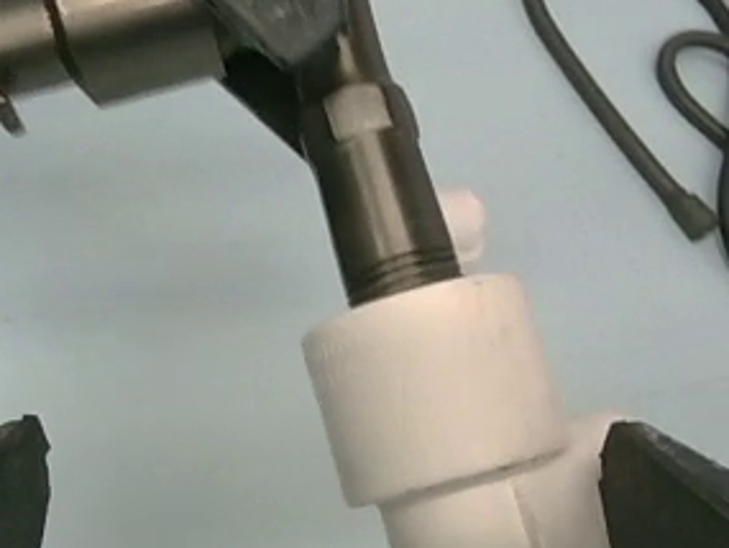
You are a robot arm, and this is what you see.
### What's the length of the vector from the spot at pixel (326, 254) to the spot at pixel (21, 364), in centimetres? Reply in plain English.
Taking depth into account, the spot at pixel (326, 254) and the spot at pixel (21, 364) are 17.2 cm apart.

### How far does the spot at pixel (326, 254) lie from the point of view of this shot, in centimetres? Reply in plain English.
The picture puts the spot at pixel (326, 254) at a depth of 53.2 cm.

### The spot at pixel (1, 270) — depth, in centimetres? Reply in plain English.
The range from the camera to the spot at pixel (1, 270) is 45.5 cm.

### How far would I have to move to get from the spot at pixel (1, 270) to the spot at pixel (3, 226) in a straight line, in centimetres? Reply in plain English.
The distance of the spot at pixel (1, 270) from the spot at pixel (3, 226) is about 2.5 cm.

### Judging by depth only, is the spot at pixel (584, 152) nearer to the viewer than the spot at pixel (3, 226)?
Nope.

